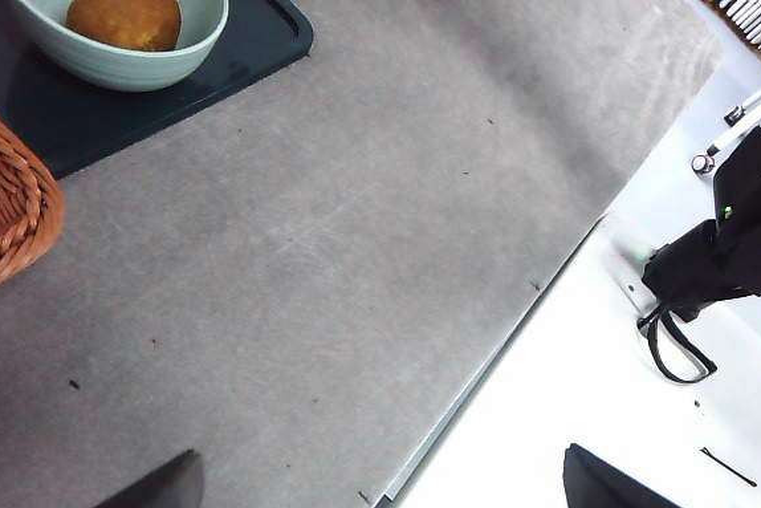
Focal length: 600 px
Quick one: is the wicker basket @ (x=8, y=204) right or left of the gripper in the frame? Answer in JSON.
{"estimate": "left"}
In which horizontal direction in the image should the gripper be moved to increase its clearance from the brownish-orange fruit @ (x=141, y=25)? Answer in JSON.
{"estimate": "right"}
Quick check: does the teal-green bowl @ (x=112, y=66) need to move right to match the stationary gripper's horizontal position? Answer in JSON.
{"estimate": true}
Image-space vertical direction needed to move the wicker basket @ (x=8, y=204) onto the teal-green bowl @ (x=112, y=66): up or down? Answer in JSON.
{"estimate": "up"}
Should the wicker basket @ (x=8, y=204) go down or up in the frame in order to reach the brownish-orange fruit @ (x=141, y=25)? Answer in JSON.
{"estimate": "up"}
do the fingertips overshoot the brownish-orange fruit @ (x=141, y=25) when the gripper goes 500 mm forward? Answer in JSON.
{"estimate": true}
